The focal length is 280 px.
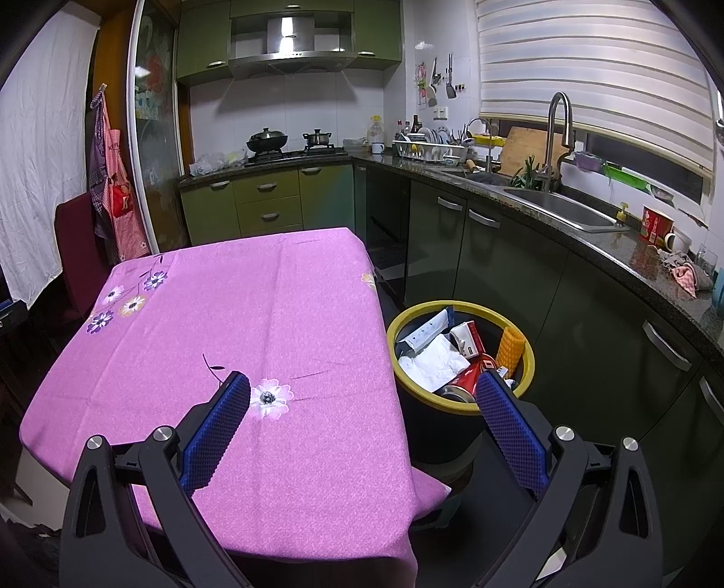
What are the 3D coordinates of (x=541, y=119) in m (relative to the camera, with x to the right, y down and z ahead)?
(0.850, -0.848, 0.911)

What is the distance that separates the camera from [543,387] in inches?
24.02

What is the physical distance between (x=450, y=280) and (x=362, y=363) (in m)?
0.784

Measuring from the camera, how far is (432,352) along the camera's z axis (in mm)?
405

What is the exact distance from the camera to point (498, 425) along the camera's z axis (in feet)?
0.283

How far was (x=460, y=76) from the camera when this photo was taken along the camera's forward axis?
4.107ft

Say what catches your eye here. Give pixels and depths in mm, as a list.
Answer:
- red can [466,377]: 349 mm
- sink [565,210]: 693 mm
- corn cob [508,348]: 380 mm

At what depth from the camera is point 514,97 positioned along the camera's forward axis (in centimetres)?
101.3

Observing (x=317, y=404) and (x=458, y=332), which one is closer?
(x=317, y=404)

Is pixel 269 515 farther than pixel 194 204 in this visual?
No

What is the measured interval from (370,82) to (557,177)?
1.948 m

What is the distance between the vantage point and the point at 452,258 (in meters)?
0.964

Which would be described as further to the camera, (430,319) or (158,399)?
(430,319)

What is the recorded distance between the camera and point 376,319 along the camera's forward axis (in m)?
0.373

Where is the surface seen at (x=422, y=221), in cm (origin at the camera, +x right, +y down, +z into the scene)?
(25.1, -31.7, 111.2)

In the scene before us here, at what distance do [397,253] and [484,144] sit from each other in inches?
31.44

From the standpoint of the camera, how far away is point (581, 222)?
59.1 centimetres

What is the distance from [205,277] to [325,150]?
71.06 inches
